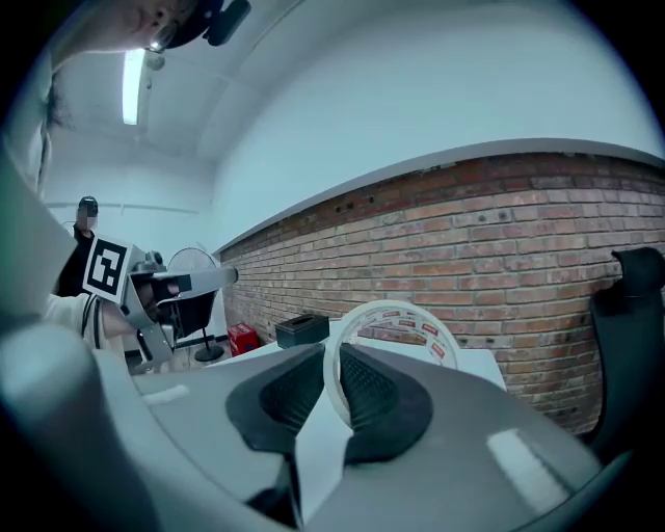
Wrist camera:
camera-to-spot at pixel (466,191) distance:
20 inches
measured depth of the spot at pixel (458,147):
16 inches
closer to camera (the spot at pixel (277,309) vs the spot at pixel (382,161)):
the spot at pixel (382,161)
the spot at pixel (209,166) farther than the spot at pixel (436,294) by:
65 inches
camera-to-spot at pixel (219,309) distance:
90 inches
